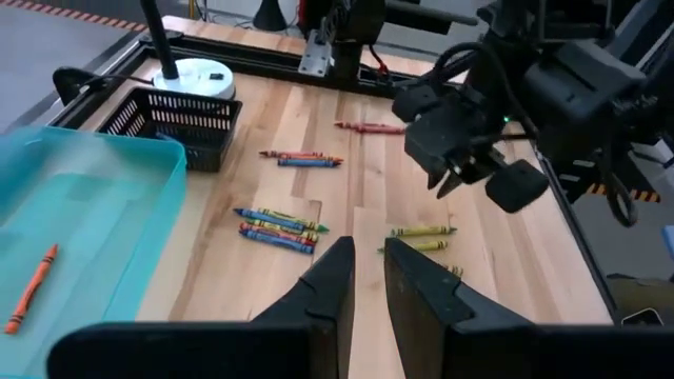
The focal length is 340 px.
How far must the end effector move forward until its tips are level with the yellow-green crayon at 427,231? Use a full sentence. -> Counting only the direction the gripper points, the yellow-green crayon at 427,231 is ahead of the jaw tips by 0.305 m.
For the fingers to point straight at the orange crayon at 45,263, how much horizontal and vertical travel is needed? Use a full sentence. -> To aim the arm at the orange crayon at 45,263, jog it 0.308 m left and 0.128 m down.
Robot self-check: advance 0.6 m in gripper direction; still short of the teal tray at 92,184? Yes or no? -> no
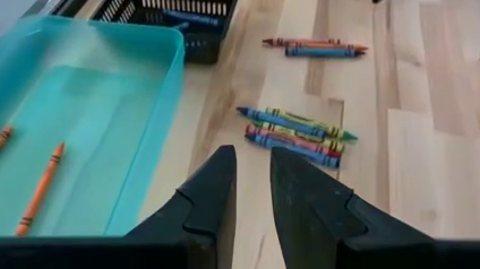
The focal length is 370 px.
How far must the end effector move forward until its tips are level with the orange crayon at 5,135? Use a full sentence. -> Counting only the direction the gripper points, the orange crayon at 5,135 is ahead of the jaw tips by 0.232 m.
